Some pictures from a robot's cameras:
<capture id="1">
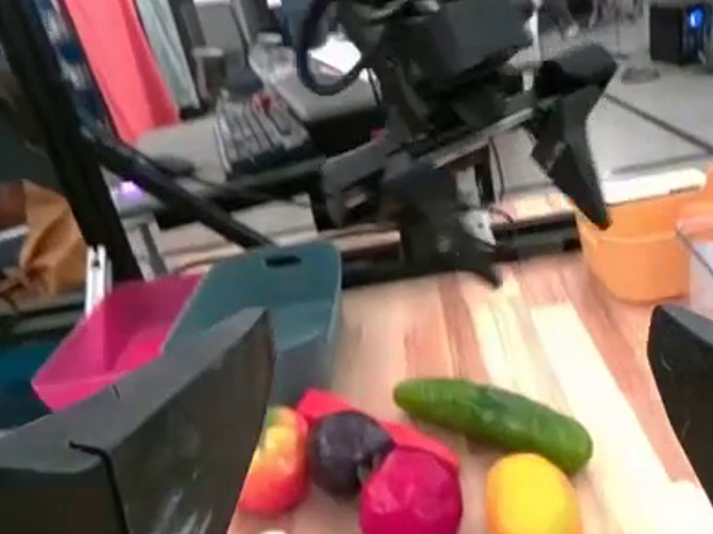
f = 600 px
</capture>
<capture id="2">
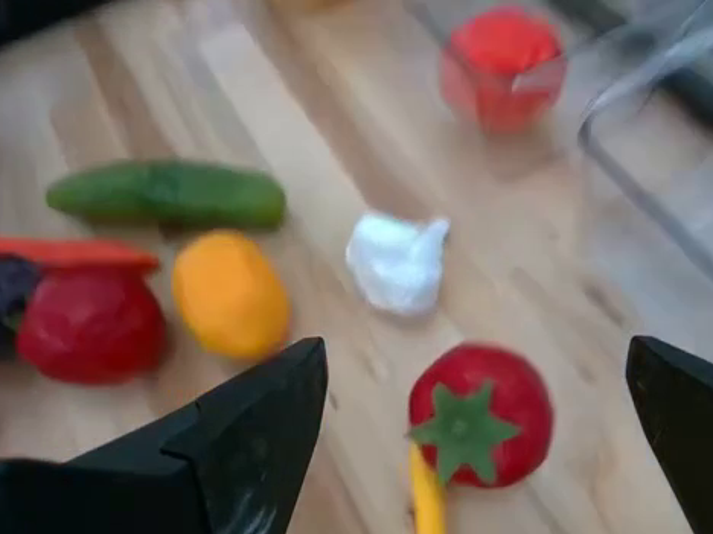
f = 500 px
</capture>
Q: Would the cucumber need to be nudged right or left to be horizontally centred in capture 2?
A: right
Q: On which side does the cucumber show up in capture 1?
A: right
